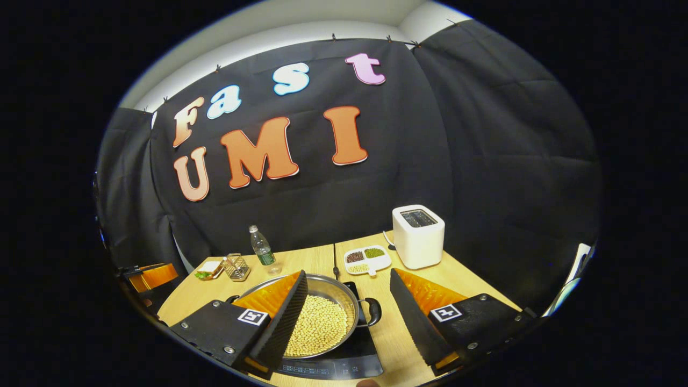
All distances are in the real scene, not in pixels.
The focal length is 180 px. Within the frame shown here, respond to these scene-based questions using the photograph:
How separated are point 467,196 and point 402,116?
58.9 cm

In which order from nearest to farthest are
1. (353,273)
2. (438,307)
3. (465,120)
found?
(438,307), (353,273), (465,120)

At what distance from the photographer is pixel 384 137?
2.588ft

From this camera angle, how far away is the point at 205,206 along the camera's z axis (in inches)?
27.39

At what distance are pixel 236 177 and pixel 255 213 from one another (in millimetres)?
228

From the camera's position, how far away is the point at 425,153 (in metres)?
0.807

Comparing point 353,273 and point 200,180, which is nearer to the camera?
point 353,273

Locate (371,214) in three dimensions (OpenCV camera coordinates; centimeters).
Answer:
(13.2, 10.0, 86.8)

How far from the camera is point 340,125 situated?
2.485 ft

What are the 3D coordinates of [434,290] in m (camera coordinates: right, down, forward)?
(0.061, 0.073, 0.090)

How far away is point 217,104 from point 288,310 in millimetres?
1073

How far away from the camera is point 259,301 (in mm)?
81

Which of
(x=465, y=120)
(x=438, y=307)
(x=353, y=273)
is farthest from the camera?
(x=465, y=120)

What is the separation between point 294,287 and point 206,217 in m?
0.937

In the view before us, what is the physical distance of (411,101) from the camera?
746 mm

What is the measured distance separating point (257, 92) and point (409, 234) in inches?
39.44

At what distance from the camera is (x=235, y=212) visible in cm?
77.0

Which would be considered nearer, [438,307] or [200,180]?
[438,307]

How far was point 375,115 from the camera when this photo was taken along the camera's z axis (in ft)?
2.498

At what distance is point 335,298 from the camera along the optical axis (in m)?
0.322

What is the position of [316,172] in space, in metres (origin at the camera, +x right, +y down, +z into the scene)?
(-0.133, -0.131, 0.793)

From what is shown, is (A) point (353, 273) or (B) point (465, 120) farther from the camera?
(B) point (465, 120)

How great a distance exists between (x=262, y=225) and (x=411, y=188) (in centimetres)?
81.0
